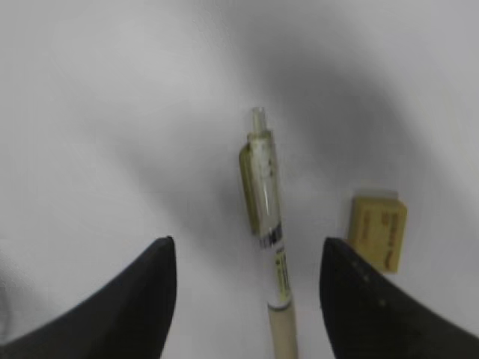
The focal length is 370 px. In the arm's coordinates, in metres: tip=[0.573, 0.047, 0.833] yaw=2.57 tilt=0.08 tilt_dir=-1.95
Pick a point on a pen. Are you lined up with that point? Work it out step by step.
Pen: pixel (258, 161)
Going straight down, the gripper lands at: (248, 208)
Error right in the picture ≈ 0.004 m
Error up in the picture ≈ 0.024 m
Picture right, in the arm's axes = (cos(yaw), sin(yaw)) = (cos(2.57), sin(2.57)) = (-0.841, 0.541)
Picture up, in the arm's axes = (-sin(yaw), cos(yaw)) = (-0.541, -0.841)
Move = error right × picture right + error up × picture up = 0.004 × (-0.841, 0.541) + 0.024 × (-0.541, -0.841) = (-0.016, -0.018) m
Goal = tip + move = (0.573, 0.047) + (-0.016, -0.018) = (0.557, 0.029) m
Length of the move = √((-0.016)² + (-0.018)²) = 0.024 m
Lined up (within 0.02 m)? 0.024 ≥ 0.02, so no
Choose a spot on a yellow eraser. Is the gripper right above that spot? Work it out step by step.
Yellow eraser: pixel (378, 218)
Going straight down, the gripper lands at: (248, 208)
Error right in the picture ≈ 0.060 m
Error up in the picture ≈ -0.003 m
Picture right, in the arm's axes = (cos(yaw), sin(yaw)) = (cos(2.57), sin(2.57)) = (-0.841, 0.541)
Picture up, in the arm's axes = (-sin(yaw), cos(yaw)) = (-0.541, -0.841)
Move = error right × picture right + error up × picture up = 0.060 × (-0.841, 0.541) + (-0.003) × (-0.541, -0.841) = (-0.049, 0.035) m
Goal = tip + move = (0.573, 0.047) + (-0.049, 0.035) = (0.524, 0.082) m
Length of the move = √((-0.049)² + 0.035²) = 0.060 m
Lined up (within 0.02 m)? 0.060 ≥ 0.02, so no
